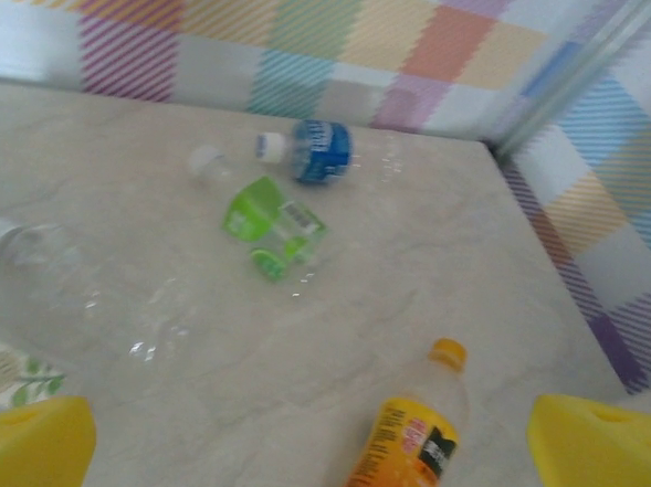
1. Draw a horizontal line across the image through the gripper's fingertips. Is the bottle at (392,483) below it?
yes
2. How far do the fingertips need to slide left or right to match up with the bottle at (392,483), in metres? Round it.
0.06 metres to the right
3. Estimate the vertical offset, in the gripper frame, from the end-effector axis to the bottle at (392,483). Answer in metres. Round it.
0.18 metres down
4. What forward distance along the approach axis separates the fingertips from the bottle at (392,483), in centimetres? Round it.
12 centimetres
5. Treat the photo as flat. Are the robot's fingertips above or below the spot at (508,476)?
above
